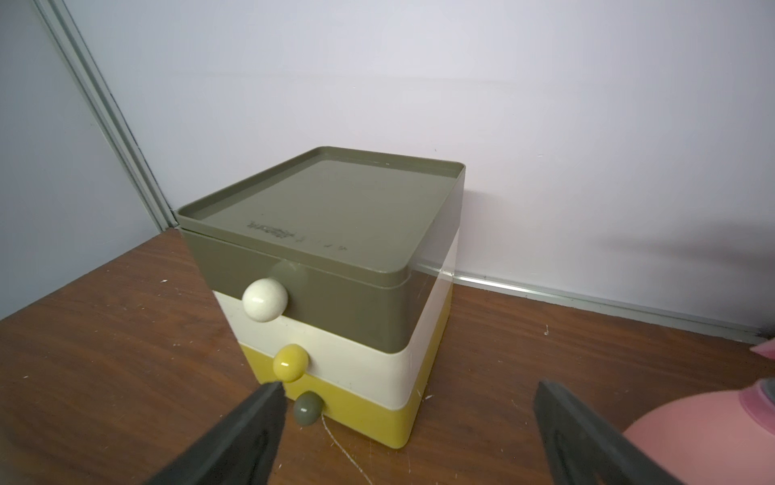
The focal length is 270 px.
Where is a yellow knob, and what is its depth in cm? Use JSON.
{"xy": [292, 359], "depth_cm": 22.4}
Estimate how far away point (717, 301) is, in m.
0.38
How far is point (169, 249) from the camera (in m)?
0.58
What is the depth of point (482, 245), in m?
0.44
